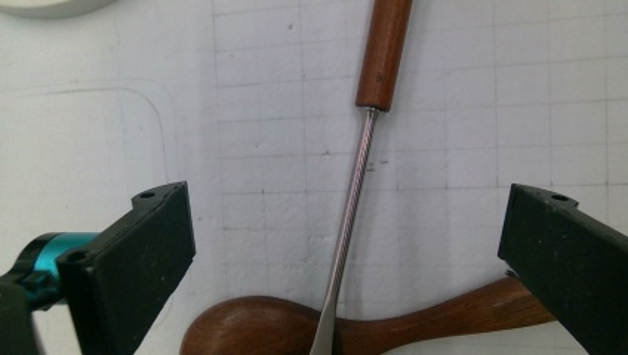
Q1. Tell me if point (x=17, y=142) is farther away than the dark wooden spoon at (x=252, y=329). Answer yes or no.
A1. yes

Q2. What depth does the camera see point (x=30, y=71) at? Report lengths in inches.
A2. approx. 7.5 in

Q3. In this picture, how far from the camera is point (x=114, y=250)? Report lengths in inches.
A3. approx. 2.4 in

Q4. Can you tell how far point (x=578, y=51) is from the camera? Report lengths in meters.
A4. approx. 0.149 m

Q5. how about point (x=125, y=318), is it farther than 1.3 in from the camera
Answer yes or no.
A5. yes

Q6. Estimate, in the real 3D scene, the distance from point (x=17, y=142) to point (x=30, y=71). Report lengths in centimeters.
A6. approx. 4.4 cm

